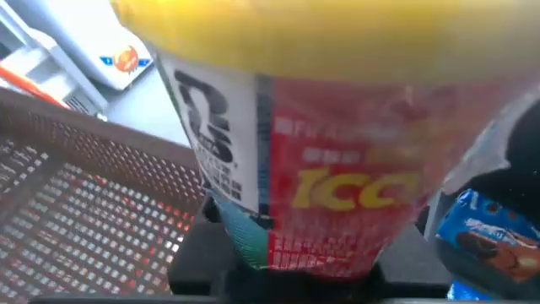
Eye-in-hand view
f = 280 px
**Question:** How far back from the lens is the surface at (38, 230) (centimeters)? Digits only.
**Answer:** 29.1

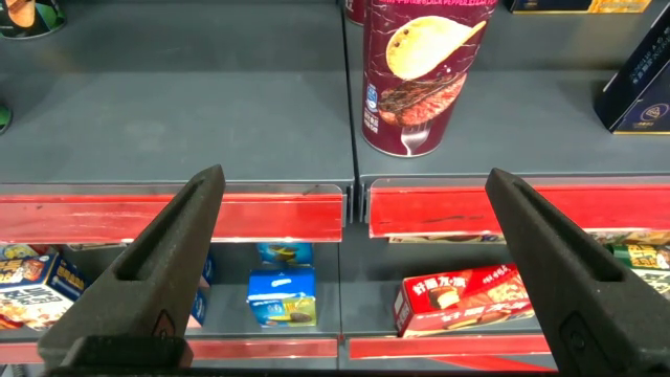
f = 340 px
**Question:** How far back from the lens is the surface at (170, 275) (centimeters)? Digits only.
**Answer:** 8.1

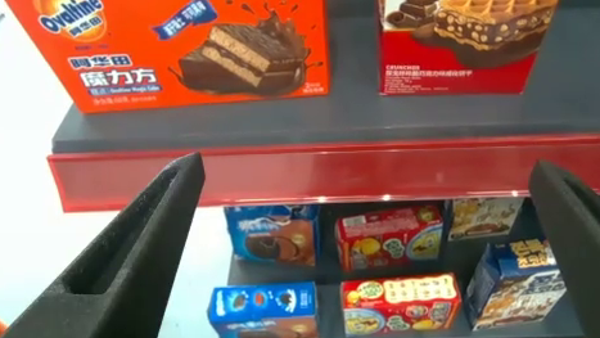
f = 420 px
**Question:** How far back from the lens is the surface at (84, 144) (centimeters)? Digits only.
**Answer:** 27.2

